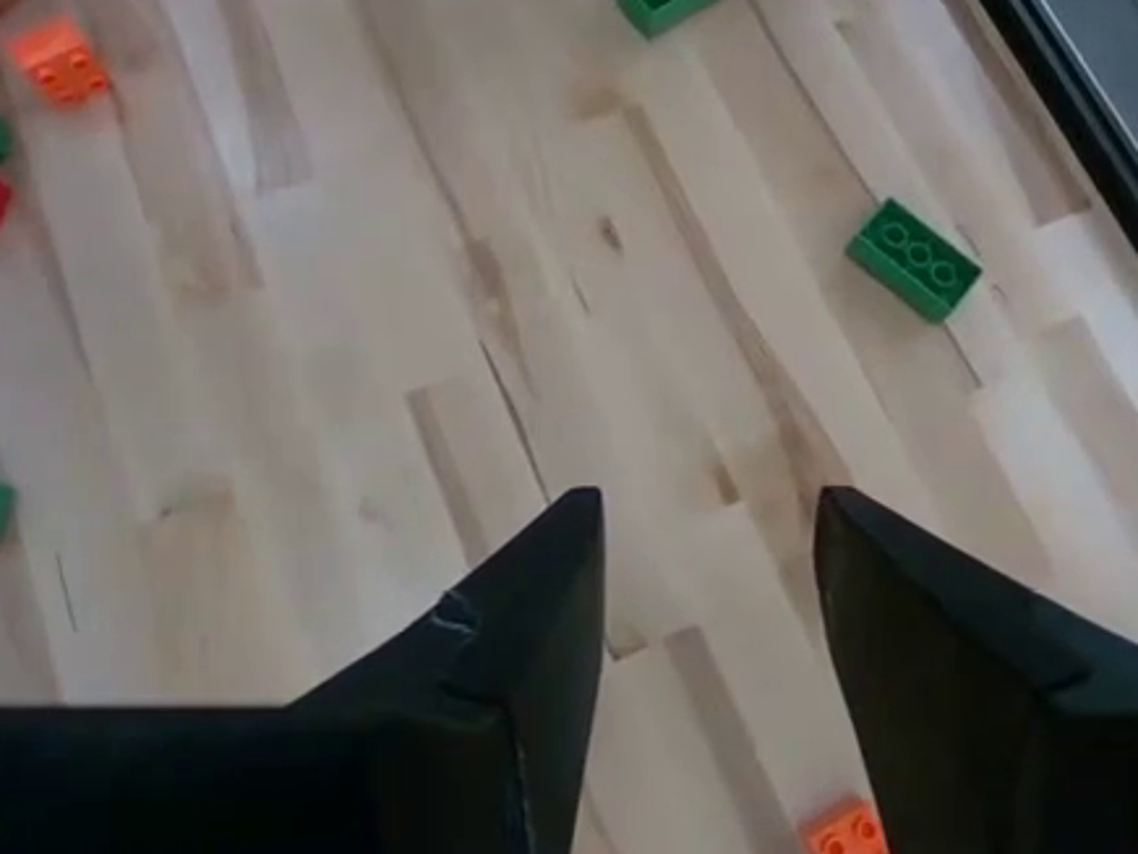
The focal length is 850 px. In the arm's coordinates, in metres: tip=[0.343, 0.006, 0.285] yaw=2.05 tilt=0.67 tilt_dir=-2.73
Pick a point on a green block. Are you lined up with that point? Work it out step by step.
Green block: at (899, 249)
Where the gripper would land if lowered vertically: (635, 617)
Gap right in the picture ~ 0.135 m
Gap up in the picture ~ 0.187 m
Picture right, in the arm's axes = (cos(yaw), sin(yaw)) = (cos(2.05), sin(2.05)) = (-0.461, 0.887)
Picture up, in the arm's axes = (-sin(yaw), cos(yaw)) = (-0.887, -0.461)
Move = gap right * picture right + gap up * picture up = 0.135 * (-0.461, 0.887) + 0.187 * (-0.887, -0.461) = (-0.228, 0.034) m
Target = tip + move = (0.343, 0.006) + (-0.228, 0.034) = (0.115, 0.040) m
Length of the move = sqrt((-0.228)**2 + 0.034**2) = 0.231 m
Lined up (within 0.02 m)? 0.231 >= 0.02, so no
